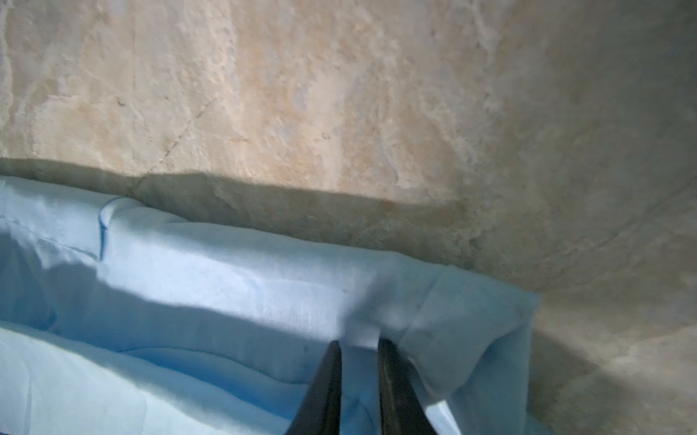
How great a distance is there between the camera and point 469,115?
0.071 metres

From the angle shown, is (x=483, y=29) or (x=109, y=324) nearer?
(x=483, y=29)

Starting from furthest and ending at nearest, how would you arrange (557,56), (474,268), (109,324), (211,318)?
(109,324) → (211,318) → (474,268) → (557,56)

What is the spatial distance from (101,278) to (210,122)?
0.103m

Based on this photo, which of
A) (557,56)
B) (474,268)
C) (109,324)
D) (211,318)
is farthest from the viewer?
(109,324)

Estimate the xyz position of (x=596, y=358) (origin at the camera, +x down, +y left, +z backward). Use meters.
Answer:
(0.044, -0.078, -0.080)

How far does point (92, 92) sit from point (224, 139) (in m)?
0.078

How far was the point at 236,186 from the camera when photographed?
106 mm

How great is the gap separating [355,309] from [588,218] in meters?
0.074

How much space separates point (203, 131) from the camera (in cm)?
10.3

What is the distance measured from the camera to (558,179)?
0.225 feet

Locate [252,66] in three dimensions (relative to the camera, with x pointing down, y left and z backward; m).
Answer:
(-0.050, 0.038, -0.087)

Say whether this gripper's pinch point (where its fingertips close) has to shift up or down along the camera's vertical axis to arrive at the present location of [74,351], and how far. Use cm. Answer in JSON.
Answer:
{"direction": "down", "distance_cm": 1.9}

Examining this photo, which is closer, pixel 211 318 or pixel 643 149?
pixel 643 149

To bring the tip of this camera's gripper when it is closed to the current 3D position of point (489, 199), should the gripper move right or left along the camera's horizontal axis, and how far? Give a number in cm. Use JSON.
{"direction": "right", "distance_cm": 4.2}

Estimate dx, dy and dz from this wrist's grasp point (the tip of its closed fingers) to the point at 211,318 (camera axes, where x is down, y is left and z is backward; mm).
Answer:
(-7, 65, -15)

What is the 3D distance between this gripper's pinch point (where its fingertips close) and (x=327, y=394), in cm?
2.8

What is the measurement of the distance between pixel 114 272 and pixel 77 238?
2.7cm

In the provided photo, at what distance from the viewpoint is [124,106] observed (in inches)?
4.46

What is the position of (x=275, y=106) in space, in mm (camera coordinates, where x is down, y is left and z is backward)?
(-37, 30, -89)

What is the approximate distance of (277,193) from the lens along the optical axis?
101 mm

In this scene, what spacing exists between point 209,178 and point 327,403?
9.7cm

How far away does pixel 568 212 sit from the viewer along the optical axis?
7.0cm

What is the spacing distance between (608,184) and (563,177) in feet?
0.034

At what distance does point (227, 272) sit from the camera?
0.098 metres

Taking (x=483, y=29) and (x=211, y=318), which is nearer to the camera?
(x=483, y=29)

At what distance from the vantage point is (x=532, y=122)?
0.218 ft
